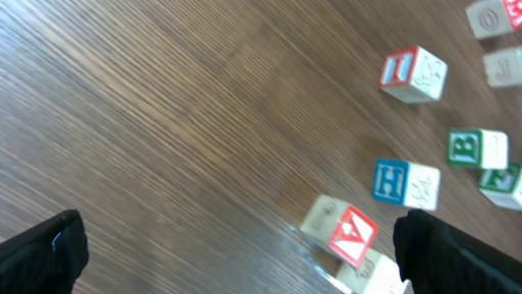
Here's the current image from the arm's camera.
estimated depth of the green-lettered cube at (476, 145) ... 25.6 centimeters.
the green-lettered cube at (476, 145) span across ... 2.9 centimeters.
